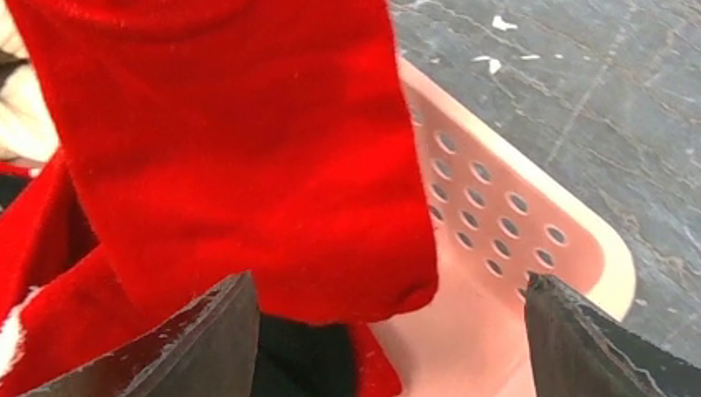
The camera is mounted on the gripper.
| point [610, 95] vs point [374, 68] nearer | point [374, 68] |
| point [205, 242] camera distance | 16.6 cm |
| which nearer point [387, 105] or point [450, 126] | point [387, 105] |
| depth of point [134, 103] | 14.5 cm |
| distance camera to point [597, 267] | 19.0 cm |
